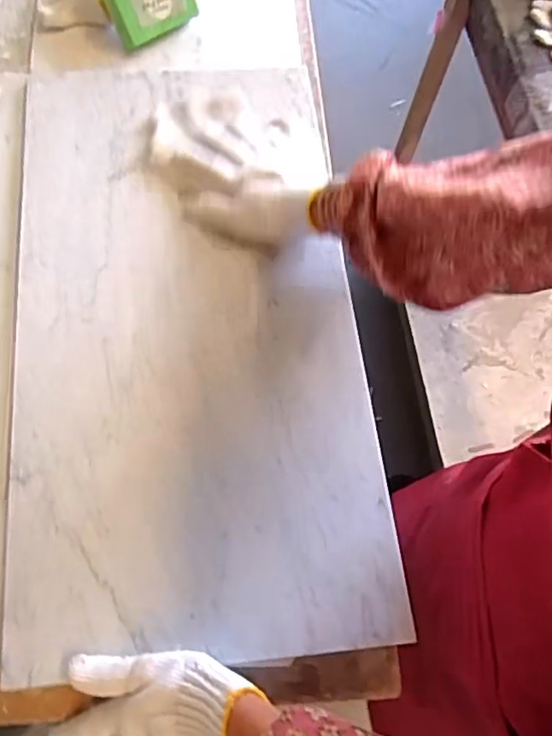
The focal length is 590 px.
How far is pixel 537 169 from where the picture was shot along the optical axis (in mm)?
380

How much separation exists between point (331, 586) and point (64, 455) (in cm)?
23.9

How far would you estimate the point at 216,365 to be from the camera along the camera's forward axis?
52.8 centimetres

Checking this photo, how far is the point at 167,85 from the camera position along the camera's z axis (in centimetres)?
67.2

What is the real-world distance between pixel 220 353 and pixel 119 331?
0.306 feet

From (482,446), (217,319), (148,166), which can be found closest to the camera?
(217,319)

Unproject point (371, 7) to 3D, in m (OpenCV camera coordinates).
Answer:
(0.322, -1.231, 2.179)

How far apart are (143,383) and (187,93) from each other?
1.137ft

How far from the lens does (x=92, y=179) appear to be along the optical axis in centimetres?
61.3

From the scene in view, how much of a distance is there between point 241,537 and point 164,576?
67 millimetres

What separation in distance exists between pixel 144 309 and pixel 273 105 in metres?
0.287

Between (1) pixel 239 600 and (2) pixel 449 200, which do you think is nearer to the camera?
(2) pixel 449 200

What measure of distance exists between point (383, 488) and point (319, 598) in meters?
0.104

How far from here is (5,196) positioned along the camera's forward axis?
0.607m

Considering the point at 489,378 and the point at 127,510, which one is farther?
the point at 489,378

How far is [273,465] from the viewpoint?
484mm

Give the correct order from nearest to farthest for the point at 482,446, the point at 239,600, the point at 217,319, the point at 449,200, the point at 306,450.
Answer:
1. the point at 449,200
2. the point at 239,600
3. the point at 306,450
4. the point at 217,319
5. the point at 482,446

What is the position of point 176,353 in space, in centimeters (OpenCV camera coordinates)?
(-9.0, -1.0, 53.0)

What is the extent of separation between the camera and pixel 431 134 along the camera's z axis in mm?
1703

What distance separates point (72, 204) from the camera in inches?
23.40

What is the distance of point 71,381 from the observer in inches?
19.76

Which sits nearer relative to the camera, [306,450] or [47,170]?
[306,450]

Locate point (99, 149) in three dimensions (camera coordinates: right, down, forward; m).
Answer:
(-0.185, -0.223, 0.632)
